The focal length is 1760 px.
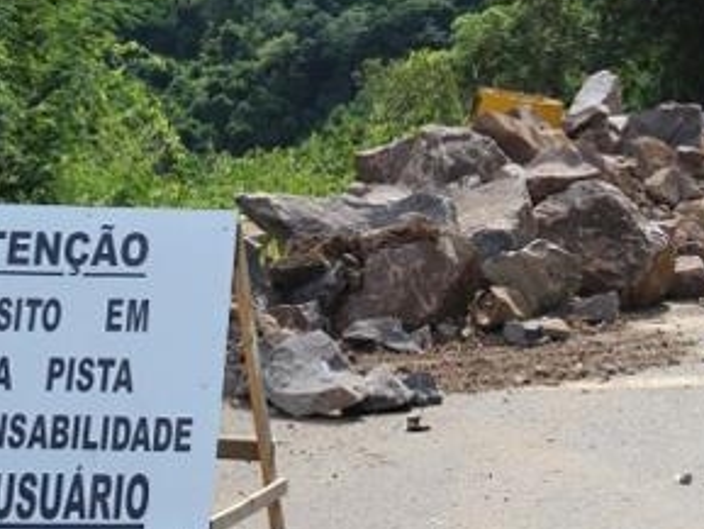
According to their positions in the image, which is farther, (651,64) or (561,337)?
(651,64)

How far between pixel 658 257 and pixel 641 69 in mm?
26832

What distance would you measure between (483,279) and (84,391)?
222 inches

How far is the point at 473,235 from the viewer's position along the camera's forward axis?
1183cm

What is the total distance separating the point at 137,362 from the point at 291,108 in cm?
7142

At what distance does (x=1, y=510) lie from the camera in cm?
600

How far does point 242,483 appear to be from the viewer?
785 centimetres

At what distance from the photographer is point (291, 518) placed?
722cm

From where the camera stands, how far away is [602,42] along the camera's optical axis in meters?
38.0

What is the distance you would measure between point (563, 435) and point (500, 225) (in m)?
3.56

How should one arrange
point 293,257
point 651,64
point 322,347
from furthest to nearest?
1. point 651,64
2. point 293,257
3. point 322,347

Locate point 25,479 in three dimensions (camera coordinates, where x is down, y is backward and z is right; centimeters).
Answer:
(73, -604, -111)

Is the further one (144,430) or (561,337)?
(561,337)

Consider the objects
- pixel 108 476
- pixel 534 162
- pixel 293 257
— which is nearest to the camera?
pixel 108 476

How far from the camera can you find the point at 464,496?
741 cm

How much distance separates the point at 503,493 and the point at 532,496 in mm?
133

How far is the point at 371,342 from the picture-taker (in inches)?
431

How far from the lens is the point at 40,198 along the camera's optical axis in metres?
17.4

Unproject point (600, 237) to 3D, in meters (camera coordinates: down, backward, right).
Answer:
(-0.18, -12.07, 1.71)

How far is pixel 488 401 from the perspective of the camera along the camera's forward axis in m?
9.42

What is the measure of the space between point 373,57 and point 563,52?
131 feet

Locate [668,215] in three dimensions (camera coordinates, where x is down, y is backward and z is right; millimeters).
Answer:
(-389, -13963, 2529)

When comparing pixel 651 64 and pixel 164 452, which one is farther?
pixel 651 64
